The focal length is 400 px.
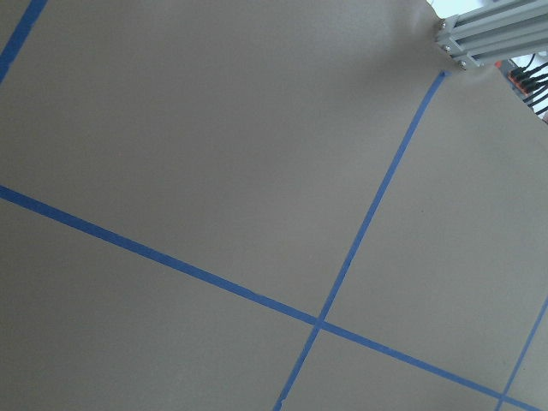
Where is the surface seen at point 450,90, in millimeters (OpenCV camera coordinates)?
(226, -151, 511)

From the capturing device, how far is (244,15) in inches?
15.64

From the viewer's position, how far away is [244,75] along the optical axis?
40.6cm

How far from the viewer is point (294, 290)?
1.519ft

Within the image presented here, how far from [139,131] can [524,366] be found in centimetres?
69.2

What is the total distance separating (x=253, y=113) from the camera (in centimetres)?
41.5

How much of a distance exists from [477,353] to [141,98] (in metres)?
0.586

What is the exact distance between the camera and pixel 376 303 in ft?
1.683

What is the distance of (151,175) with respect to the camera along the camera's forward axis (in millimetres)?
384

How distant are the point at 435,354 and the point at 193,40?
1.687 ft

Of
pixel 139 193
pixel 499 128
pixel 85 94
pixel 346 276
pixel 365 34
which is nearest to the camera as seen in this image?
pixel 85 94

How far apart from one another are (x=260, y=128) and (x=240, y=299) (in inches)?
7.37

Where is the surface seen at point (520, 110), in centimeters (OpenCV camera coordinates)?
(35.0, -13.8, 56.5)

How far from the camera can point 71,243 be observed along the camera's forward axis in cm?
36.5

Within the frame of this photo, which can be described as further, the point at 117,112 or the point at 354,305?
the point at 354,305

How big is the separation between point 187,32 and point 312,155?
0.179 meters

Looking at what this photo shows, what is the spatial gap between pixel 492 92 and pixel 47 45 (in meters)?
0.530

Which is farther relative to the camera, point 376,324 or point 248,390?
point 376,324

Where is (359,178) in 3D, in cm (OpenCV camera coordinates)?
(10.1, -3.5, 47.7)

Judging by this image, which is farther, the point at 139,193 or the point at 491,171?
the point at 491,171

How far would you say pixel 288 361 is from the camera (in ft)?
1.552

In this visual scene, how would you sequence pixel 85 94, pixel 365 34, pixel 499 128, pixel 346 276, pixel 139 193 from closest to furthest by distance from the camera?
pixel 85 94, pixel 139 193, pixel 365 34, pixel 346 276, pixel 499 128

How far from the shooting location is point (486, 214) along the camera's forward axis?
22.39 inches
